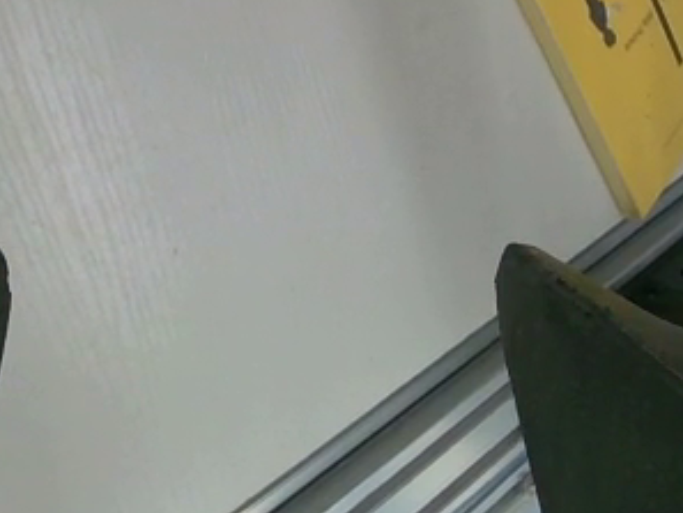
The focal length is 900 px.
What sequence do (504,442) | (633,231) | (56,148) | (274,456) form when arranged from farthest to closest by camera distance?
(633,231)
(504,442)
(274,456)
(56,148)

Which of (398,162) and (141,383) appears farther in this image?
(398,162)

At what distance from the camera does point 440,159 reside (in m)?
0.477

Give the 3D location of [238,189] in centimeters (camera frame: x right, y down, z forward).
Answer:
(-4.6, -3.0, 39.4)

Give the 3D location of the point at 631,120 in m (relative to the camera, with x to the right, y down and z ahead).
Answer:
(0.178, -0.085, 0.570)

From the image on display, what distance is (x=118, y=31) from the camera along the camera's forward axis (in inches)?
13.54

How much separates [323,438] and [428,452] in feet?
0.257

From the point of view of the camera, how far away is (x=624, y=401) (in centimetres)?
10.3

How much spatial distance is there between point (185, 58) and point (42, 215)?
3.49 inches

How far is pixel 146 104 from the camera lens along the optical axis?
1.172 ft

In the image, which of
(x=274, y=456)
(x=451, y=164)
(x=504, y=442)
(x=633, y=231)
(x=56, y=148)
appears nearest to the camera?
(x=56, y=148)

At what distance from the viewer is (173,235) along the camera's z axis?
376 mm

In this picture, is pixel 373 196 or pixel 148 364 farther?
pixel 373 196

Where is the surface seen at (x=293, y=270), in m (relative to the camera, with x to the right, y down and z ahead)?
(-0.023, 0.006, 0.423)

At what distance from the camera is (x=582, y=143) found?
55.8 cm

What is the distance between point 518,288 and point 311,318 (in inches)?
11.68

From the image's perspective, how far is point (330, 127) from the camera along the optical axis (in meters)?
0.424

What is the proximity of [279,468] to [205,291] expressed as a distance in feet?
0.327

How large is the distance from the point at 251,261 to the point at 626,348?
31.1cm

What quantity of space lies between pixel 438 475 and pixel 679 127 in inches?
11.00

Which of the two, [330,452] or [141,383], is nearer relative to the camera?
[141,383]

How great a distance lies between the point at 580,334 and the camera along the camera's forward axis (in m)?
0.115

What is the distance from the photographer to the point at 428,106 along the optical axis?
0.466 m
